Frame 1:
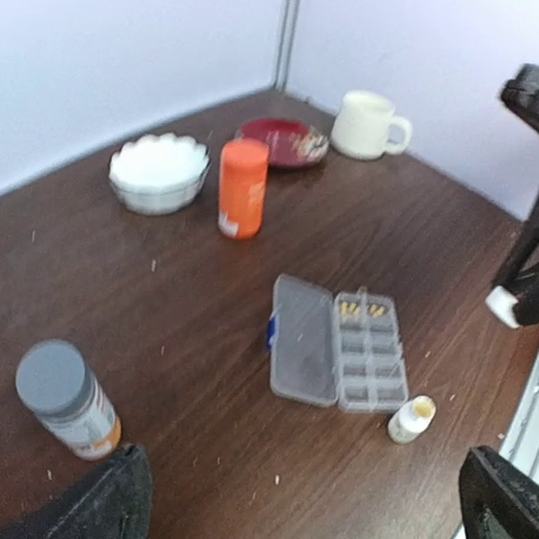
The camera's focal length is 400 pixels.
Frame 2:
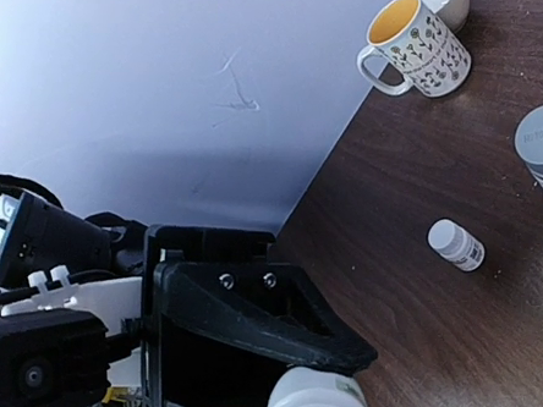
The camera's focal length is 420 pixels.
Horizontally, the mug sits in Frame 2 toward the right.
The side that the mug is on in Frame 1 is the right.
